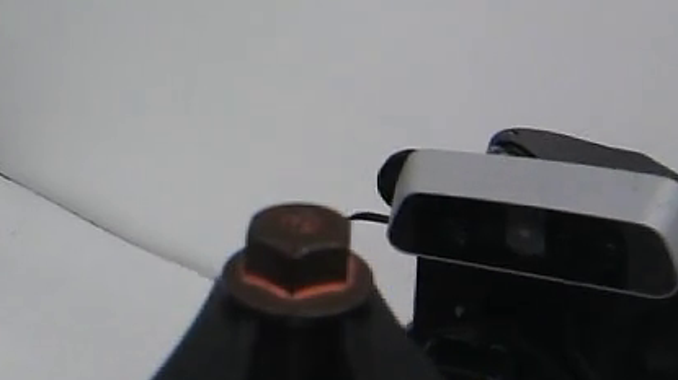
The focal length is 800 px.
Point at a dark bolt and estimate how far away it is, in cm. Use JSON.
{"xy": [296, 248], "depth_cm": 9.9}
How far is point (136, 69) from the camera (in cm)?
70.0
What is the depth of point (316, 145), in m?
0.658
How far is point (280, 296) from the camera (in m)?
0.099
